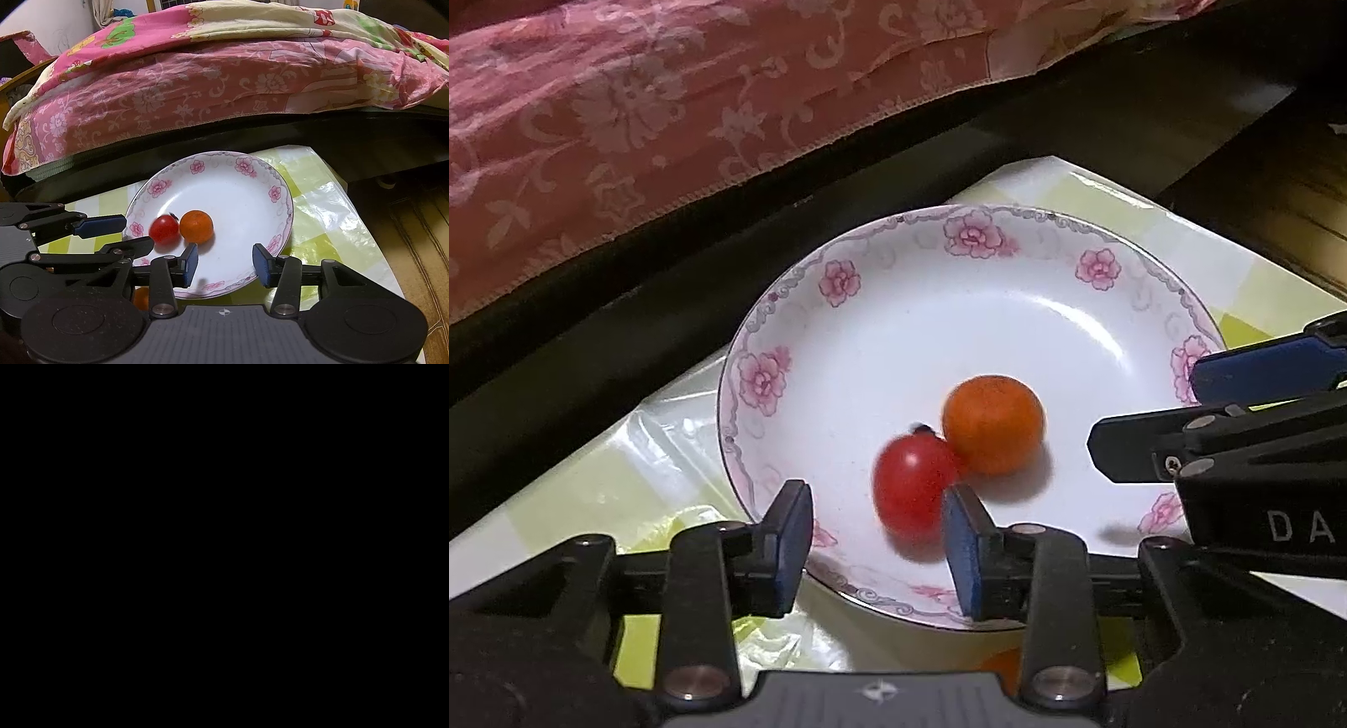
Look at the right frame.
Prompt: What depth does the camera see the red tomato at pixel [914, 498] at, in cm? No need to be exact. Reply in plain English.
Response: The range from the camera to the red tomato at pixel [914, 498] is 19 cm.

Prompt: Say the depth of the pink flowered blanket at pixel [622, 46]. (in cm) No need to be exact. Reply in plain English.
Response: Seen from the camera, the pink flowered blanket at pixel [622, 46] lies at a depth of 20 cm.

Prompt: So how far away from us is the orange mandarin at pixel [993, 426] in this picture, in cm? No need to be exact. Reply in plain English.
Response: Relative to the camera, the orange mandarin at pixel [993, 426] sits at a depth of 20 cm.

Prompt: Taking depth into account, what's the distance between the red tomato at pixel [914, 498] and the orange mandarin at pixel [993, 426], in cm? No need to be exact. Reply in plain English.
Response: Between the red tomato at pixel [914, 498] and the orange mandarin at pixel [993, 426], the distance is 4 cm.

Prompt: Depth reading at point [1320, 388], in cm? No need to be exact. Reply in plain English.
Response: The distance between the camera and point [1320, 388] comes out to 14 cm.

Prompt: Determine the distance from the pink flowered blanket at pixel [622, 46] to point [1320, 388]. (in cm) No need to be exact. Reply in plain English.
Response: The pink flowered blanket at pixel [622, 46] and point [1320, 388] sit about 26 cm from each other.

